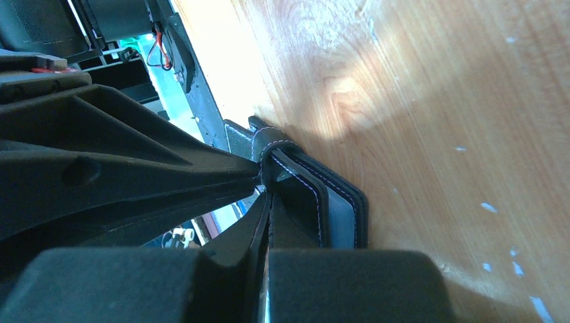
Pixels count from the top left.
Q1. How far does the spot at pixel (253, 181) lie from the point of view of this shot? [cm] Use a full sentence.
A1. The spot at pixel (253, 181) appears at a camera distance of 13.7 cm.

Q2. Depth reading at the spot at pixel (76, 132)? [cm] Use a full sentence.
A2. In camera coordinates, the spot at pixel (76, 132) has a depth of 10.6 cm.

Q3. What distance is there between the spot at pixel (513, 214) and the spot at pixel (545, 282)? [cm] Use a full sentence.
A3. distance from the spot at pixel (513, 214) to the spot at pixel (545, 282) is roughly 1.6 cm

Q4. nearer the camera? the spot at pixel (261, 21) or the spot at pixel (545, 282)
Use a full sentence.
A4. Weighing the spot at pixel (261, 21) against the spot at pixel (545, 282) for camera distance, the nearer is the spot at pixel (545, 282).

Q5. How far does the camera sit from the spot at pixel (503, 295)? [cm] Use a full sentence.
A5. Looking through the camera, the spot at pixel (503, 295) is about 7.2 cm away.

Q6. Distance of the spot at pixel (513, 214) from the lens? [cm] Use a full sentence.
A6. Looking through the camera, the spot at pixel (513, 214) is about 6.3 cm away.

